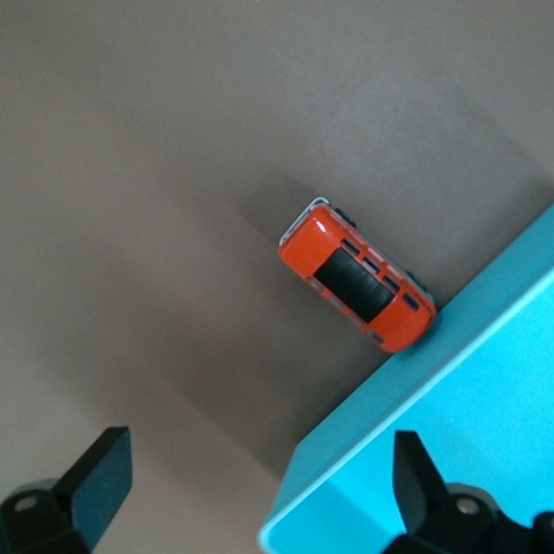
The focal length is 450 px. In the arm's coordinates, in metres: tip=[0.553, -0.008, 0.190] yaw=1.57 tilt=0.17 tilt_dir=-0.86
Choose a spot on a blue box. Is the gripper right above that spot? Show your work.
Blue box: at (530, 389)
Going straight down, the gripper lands at: (311, 299)
Offset right in the picture ≈ 0.174 m
Offset up in the picture ≈ -0.071 m
Picture right, in the arm's axes = (cos(yaw), sin(yaw)) = (cos(1.57), sin(1.57)) = (0.001, 1.000)
Picture up, in the arm's axes = (-sin(yaw), cos(yaw)) = (-1.000, 0.001)
Move = offset right × picture right + offset up × picture up = 0.174 × (0.001, 1.000) + (-0.071) × (-1.000, 0.001) = (0.071, 0.174) m
Goal = tip + move = (0.553, -0.008) + (0.071, 0.174) = (0.624, 0.166) m
Length of the move = √(0.071² + 0.174²) = 0.188 m
Lined up (within 0.02 m)? 0.188 ≥ 0.02, so no
